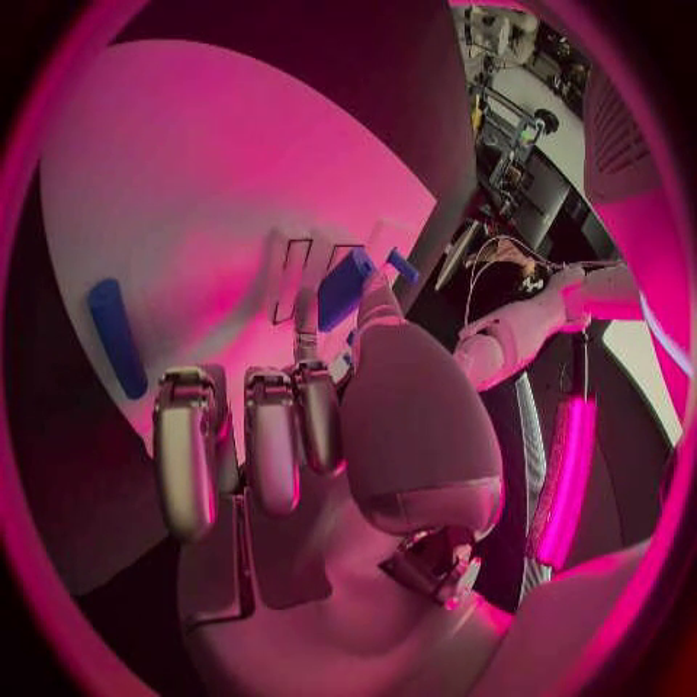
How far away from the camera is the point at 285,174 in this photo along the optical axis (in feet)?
0.281

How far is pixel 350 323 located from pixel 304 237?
176mm

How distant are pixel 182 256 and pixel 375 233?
17.3 centimetres

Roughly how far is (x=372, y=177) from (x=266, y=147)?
0.095m

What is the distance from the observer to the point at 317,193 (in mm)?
109

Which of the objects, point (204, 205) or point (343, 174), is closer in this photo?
point (204, 205)

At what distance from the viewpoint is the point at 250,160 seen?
0.068 m

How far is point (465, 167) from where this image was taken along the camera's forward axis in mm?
281

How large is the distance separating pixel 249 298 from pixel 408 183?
0.613ft

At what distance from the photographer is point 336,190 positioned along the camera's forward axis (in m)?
0.119

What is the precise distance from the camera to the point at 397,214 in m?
0.200

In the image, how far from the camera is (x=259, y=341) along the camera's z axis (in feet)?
0.505

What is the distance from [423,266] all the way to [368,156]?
0.405 m

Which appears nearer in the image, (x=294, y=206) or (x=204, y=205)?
(x=204, y=205)

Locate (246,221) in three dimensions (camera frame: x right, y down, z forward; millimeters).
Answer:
(-51, -52, 86)

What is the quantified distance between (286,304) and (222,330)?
0.047m

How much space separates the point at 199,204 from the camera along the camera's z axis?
6.2cm

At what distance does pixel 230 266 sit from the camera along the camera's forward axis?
94 millimetres

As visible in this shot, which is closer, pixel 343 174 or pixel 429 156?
pixel 343 174

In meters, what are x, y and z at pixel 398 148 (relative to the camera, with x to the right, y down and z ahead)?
(0.047, -0.138, 0.132)

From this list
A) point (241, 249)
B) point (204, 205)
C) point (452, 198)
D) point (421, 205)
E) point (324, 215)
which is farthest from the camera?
point (452, 198)

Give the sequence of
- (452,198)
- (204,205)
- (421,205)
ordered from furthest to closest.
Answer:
1. (452,198)
2. (421,205)
3. (204,205)

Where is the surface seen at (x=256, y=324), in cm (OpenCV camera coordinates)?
(-6.7, -1.4, 13.9)
